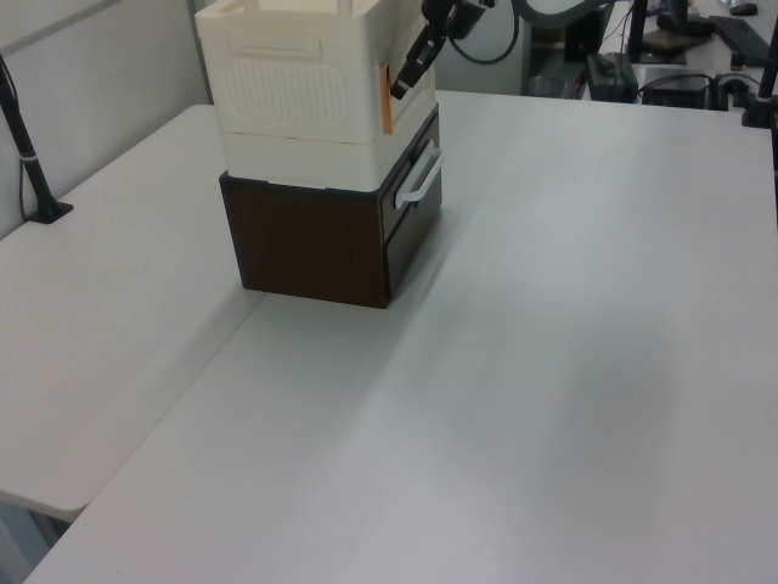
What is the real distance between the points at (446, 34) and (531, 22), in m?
0.153
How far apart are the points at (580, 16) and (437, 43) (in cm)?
21.7
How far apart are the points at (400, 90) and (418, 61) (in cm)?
8.7
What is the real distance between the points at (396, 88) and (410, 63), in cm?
7.4
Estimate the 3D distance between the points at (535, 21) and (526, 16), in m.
0.011
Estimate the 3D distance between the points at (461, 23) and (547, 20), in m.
0.161
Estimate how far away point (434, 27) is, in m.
0.975
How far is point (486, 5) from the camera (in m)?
0.949
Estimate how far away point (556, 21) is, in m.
0.838
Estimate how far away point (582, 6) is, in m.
0.820
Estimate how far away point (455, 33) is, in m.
0.978
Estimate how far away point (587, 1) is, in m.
0.815
